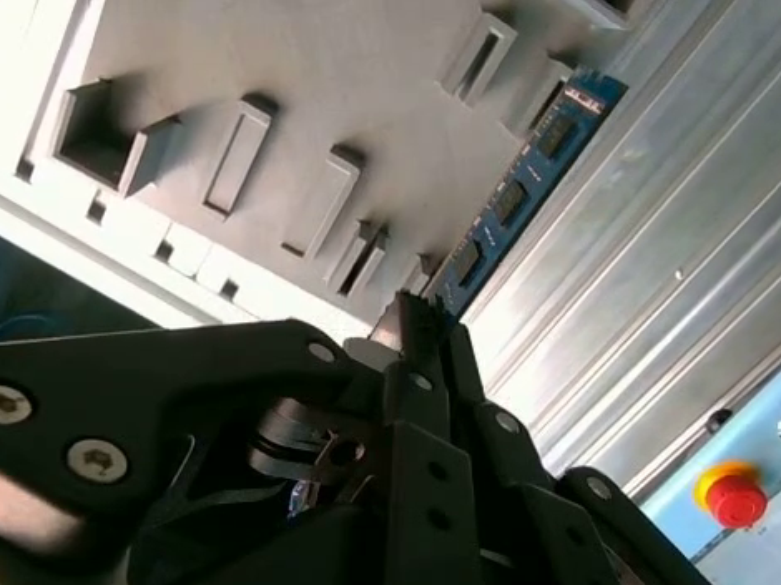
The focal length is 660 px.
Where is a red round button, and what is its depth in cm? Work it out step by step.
Pixel: (735, 499)
Opposite edges: (717, 479), (754, 522)
Size in the image = √((754 - 717)² + (522 - 479)²) = 57 px
Real size ≈ 3.0 cm
Depth = focal length · real size / size in the image = 660 · 3.0 / 57 = 34.7 cm
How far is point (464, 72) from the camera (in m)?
0.279
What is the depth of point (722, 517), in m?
0.356
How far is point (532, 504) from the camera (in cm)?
10.0
